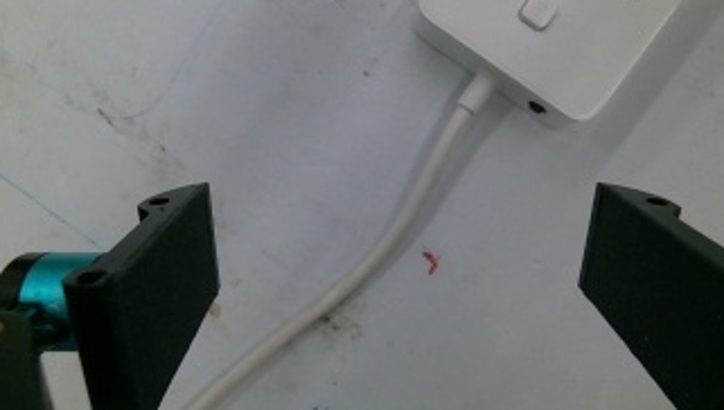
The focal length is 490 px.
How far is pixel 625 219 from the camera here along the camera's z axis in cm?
9.6

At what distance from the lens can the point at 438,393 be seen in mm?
236

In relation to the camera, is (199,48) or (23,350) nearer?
(23,350)

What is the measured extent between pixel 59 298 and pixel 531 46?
182 millimetres

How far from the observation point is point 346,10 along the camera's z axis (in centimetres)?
22.8

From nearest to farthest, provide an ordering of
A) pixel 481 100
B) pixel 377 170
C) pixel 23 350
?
pixel 23 350 → pixel 481 100 → pixel 377 170

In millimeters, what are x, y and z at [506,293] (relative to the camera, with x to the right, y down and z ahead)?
(68, 42, 231)

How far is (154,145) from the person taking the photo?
23.8cm

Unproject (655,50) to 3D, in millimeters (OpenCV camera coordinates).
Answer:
(132, -69, 220)

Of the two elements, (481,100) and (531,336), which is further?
(531,336)

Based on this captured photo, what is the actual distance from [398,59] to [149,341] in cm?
18.1

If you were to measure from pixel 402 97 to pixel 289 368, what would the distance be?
0.465 feet

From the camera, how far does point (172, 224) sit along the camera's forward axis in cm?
8.9

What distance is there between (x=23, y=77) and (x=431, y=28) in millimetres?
201

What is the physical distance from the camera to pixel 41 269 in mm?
80

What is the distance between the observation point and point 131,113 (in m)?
0.24

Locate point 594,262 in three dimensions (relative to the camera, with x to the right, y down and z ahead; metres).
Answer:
(0.054, 0.013, 0.114)

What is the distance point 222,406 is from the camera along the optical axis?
24.4 centimetres

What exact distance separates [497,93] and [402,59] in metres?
0.05

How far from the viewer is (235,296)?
0.24 metres

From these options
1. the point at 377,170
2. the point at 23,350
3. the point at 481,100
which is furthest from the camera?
the point at 377,170

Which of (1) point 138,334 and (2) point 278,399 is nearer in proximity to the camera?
(1) point 138,334

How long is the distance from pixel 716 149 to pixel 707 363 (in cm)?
18.8
